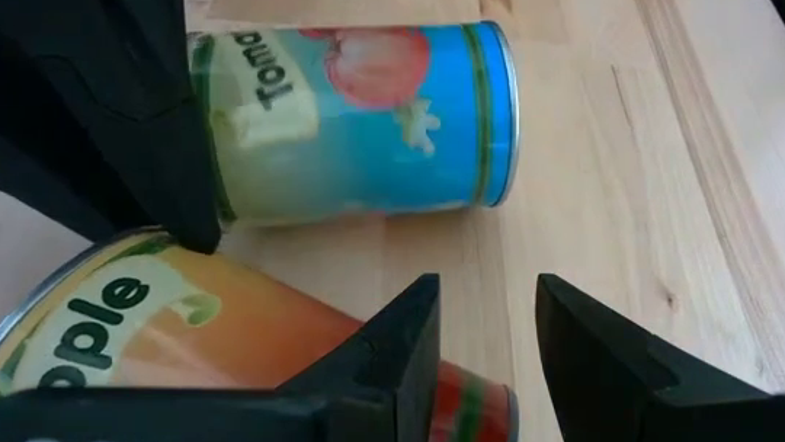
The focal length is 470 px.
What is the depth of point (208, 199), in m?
0.107
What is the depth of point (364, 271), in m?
0.163
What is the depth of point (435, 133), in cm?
12.3
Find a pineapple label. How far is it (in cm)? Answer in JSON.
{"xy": [135, 290], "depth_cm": 8.7}
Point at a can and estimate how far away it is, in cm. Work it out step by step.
Pixel: (361, 115)
Endpoints: (211, 129), (516, 116)
Size in the image = sqrt((516 - 211)**2 + (129 - 116)**2) = 305 px
Actual size ~ 7.7 cm
Depth = focal length * actual size / size in the image = 470 * 7.7 / 305 = 11.9 cm
